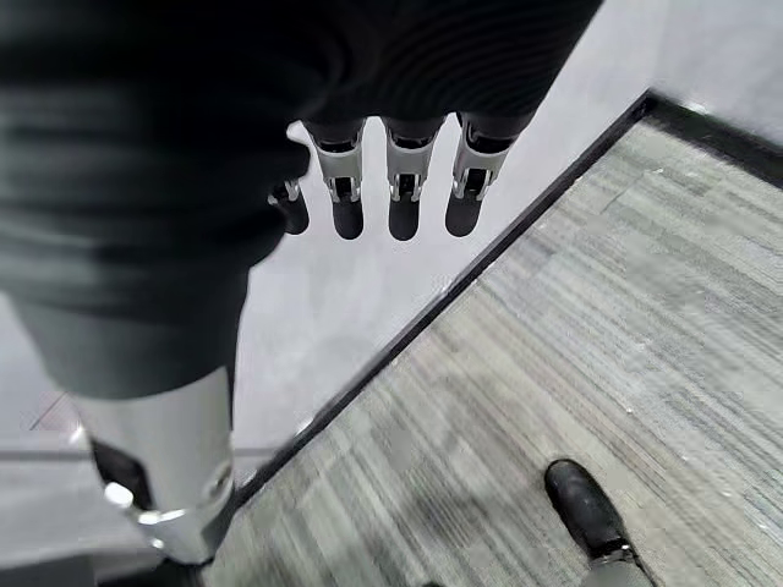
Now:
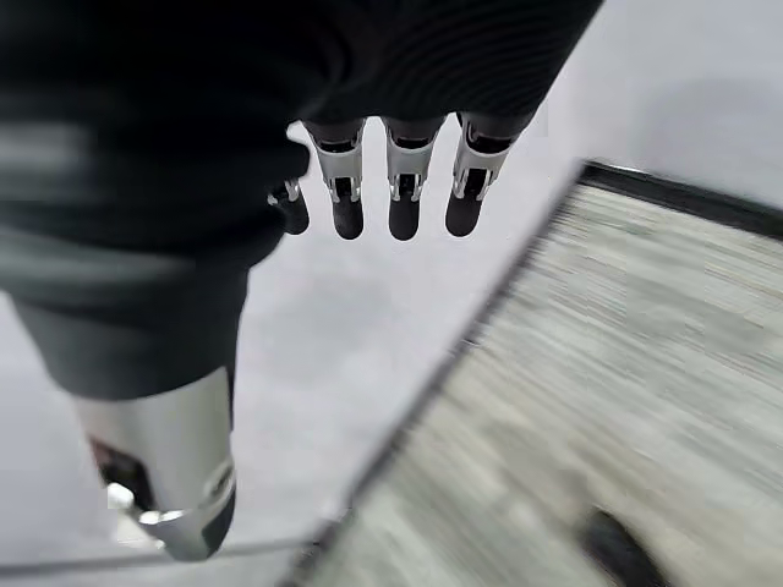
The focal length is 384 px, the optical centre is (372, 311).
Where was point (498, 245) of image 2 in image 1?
[527, 172]
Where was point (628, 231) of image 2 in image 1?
[671, 179]
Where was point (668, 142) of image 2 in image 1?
[747, 77]
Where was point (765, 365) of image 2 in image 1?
[779, 345]
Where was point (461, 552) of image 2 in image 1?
[428, 481]
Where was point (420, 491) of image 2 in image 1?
[396, 419]
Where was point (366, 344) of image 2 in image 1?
[363, 263]
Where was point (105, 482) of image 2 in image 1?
on the gripper
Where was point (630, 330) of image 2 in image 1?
[647, 289]
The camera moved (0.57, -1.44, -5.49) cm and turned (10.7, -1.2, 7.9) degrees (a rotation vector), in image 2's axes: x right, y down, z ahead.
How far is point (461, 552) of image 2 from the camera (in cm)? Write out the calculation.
Match in image 1: (428, 481)
Lens distortion: small
With the camera's turn undone = (428, 481) rotated by (-10.7, 1.2, -7.9) degrees = (474, 565)
Shift in x = 474 - 461 = 13 px
Pixels from centre = 474 - 372 = 102 px
Depth = (focal length * move right - pixels from centre * move ahead) / shift = (384 * 0.57 - 102 * (-5.49)) / 13 = (218.88 - (-559.98)) / 13 = 778.86 / 13 = 59.9 cm
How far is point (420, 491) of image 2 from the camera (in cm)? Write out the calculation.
Match in image 1: (396, 419)
Lens distortion: small
With the camera's turn undone = (396, 419) rotated by (-10.7, 1.2, -7.9) degrees = (427, 496)
Shift in x = 427 - 420 = 7 px, too small to triangulate
Depth ≈ 67.0 cm
